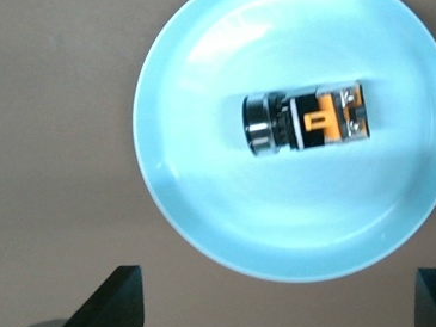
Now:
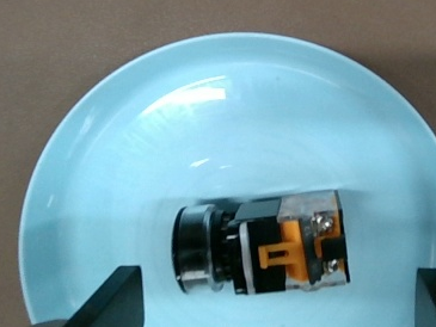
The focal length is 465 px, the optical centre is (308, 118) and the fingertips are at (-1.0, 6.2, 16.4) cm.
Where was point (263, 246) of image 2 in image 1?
[307, 114]
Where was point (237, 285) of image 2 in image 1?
[291, 144]
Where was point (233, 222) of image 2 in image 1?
[285, 99]
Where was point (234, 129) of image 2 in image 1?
[280, 38]
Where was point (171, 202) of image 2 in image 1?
[237, 95]
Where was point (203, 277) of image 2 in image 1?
[267, 141]
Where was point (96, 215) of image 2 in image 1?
[183, 109]
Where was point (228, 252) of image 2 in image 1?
[283, 121]
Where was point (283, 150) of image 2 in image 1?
[317, 52]
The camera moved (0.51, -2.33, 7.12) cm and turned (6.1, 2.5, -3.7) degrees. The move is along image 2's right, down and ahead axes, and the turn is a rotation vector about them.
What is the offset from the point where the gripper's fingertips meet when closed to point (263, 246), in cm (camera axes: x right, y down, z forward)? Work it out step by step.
Match in image 1: (307, 114)
Lens distortion: small
With the camera's turn undone = (307, 114) rotated by (-6.1, -2.5, 3.7) degrees = (285, 163)
Disparity in y = 163 − 246 = -83 px
Pixels from centre = 163 − 118 = 45 px
Depth = (focal length × move down − pixels from centre × move ahead) ÷ disparity = (465 × (-2.33) − 45 × 7.12) ÷ (-83) = (-1083.45 − 320.4) ÷ (-83) = -1403.85 ÷ (-83) = 16.9 cm
Right of the camera = (x − centre x) × depth ÷ focal length = (263 − 308) × 16.9 ÷ 465 = -1.6 cm
Down from the camera = (y − centre y) × depth ÷ focal length = (246 − 118) × 16.9 ÷ 465 = 4.7 cm
From the fingertips = (right, down, depth) − fingertips = (-1.6, 4.7, 16.9) − (-1.0, 6.2, 16.4) = (-0.6, -1.5, 0.5) cm
Between the fingers? maybe
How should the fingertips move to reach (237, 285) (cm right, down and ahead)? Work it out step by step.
Match in image 1: (291, 144)
Lens distortion: small
With the camera's turn undone = (291, 144) rotated by (-6.1, -2.5, 3.7) degrees = (267, 192)
Disparity in y = 192 − 285 = -93 px
Pixels from centre = 192 − 118 = 74 px
Depth = (focal length × move down − pixels from centre × move ahead) ÷ disparity = (465 × (-2.33) − 74 × 7.12) ÷ (-93) = (-1083.45 − 526.88) ÷ (-93) = -1610.33 ÷ (-93) = 17.3 cm
Right of the camera = (x − centre x) × depth ÷ focal length = (237 − 308) × 17.3 ÷ 465 = -2.6 cm
Down from the camera = (y − centre y) × depth ÷ focal length = (285 − 118) × 17.3 ÷ 465 = 6.2 cm
From the fingertips = (right, down, depth) − fingertips = (-2.6, 6.2, 17.3) − (-1.0, 6.2, 16.4) = (-1.6, 0.0, 0.9) cm
Between the fingers? maybe
